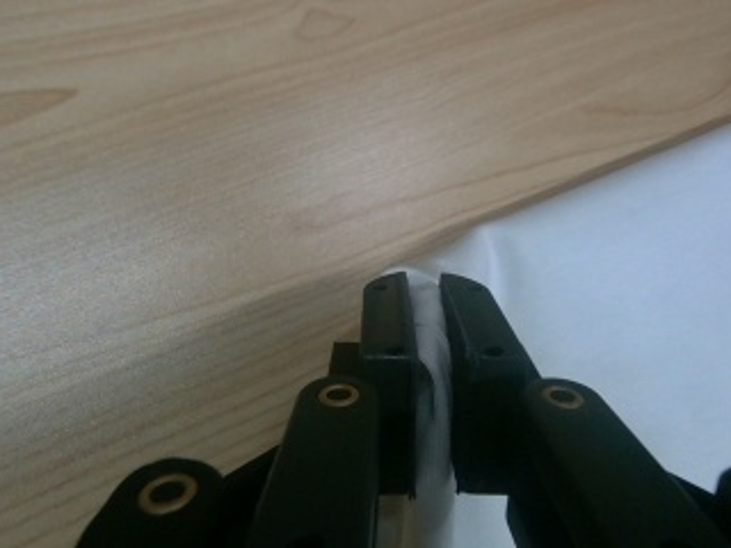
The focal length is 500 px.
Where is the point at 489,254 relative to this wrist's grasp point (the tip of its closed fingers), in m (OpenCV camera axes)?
(0.021, -0.013, 0.016)

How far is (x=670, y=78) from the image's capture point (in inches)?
7.58

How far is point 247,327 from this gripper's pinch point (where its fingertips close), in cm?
4.0

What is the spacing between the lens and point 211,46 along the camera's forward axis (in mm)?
140

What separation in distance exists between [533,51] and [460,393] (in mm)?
148

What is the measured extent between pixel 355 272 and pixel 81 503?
0.08 meters

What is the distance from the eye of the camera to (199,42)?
5.49 inches

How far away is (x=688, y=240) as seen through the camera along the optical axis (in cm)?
16.5

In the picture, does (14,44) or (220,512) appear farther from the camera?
(14,44)

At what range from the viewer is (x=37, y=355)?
0.10 meters

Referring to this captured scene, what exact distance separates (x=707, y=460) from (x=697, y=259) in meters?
0.07

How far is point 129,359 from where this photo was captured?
0.11 meters

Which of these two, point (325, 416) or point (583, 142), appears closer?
point (325, 416)

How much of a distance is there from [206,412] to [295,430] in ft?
0.18

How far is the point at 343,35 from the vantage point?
0.506 feet

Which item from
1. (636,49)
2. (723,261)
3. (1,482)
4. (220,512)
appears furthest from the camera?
(636,49)

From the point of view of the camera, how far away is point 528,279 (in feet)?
0.44

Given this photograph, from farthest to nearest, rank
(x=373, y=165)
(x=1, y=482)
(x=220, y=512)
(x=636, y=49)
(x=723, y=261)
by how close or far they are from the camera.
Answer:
(x=636, y=49) → (x=723, y=261) → (x=373, y=165) → (x=1, y=482) → (x=220, y=512)

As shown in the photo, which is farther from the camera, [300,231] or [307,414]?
[300,231]

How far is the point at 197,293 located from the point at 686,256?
0.504 ft

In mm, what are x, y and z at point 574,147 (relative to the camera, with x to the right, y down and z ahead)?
(71, -43, 166)

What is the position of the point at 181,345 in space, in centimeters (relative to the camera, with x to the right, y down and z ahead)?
(-4.1, 1.6, 11.2)

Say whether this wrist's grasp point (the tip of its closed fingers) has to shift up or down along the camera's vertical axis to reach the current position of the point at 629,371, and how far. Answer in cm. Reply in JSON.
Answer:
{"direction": "down", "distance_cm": 1.9}

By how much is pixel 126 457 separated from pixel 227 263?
4.7 centimetres

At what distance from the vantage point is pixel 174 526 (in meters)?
0.05

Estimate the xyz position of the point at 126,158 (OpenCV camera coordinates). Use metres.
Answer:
(-0.059, -0.028, 0.123)

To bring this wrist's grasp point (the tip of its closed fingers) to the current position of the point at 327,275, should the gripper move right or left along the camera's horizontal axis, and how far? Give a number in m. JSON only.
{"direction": "left", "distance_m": 0.021}
